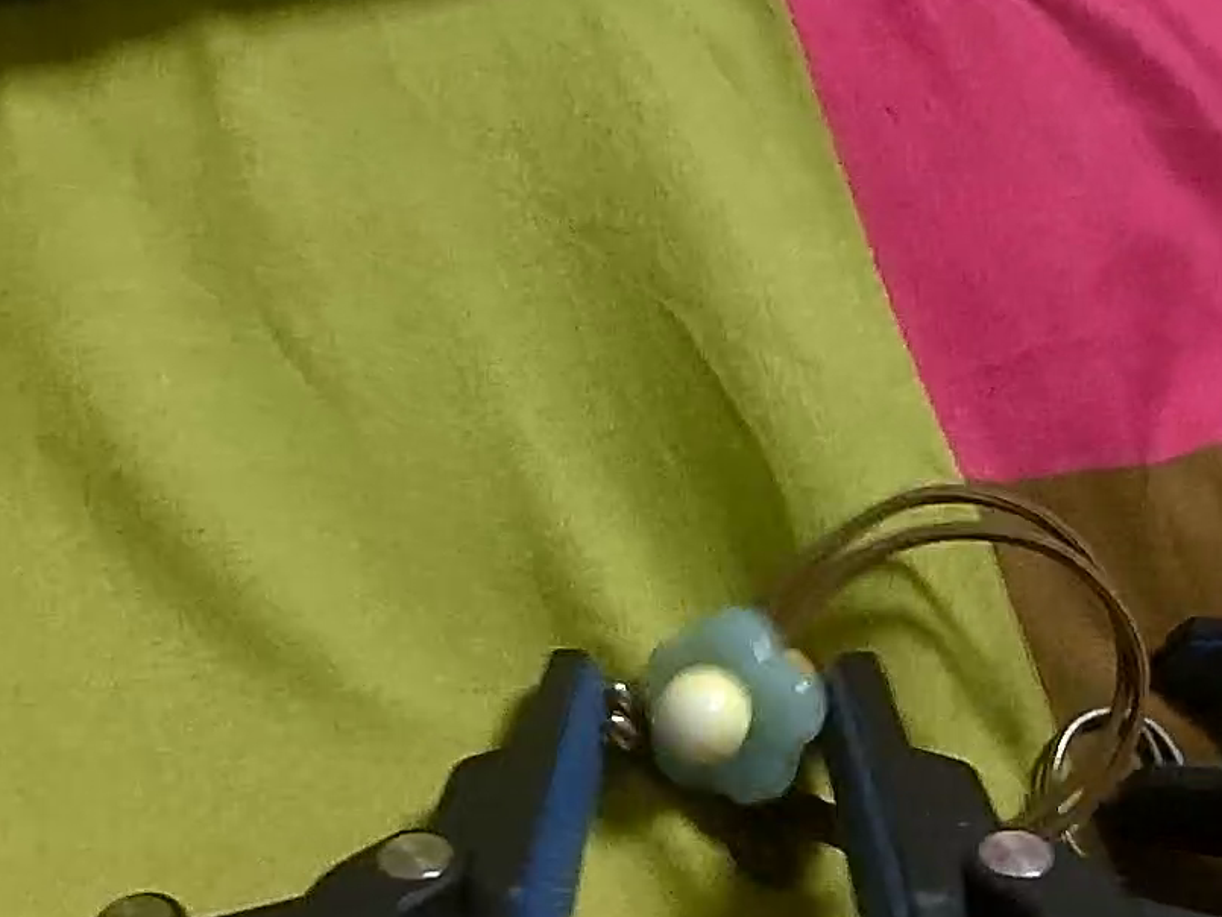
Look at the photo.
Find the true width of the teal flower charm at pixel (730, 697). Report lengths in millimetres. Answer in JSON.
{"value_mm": 21}
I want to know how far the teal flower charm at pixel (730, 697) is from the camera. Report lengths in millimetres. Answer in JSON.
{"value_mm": 104}
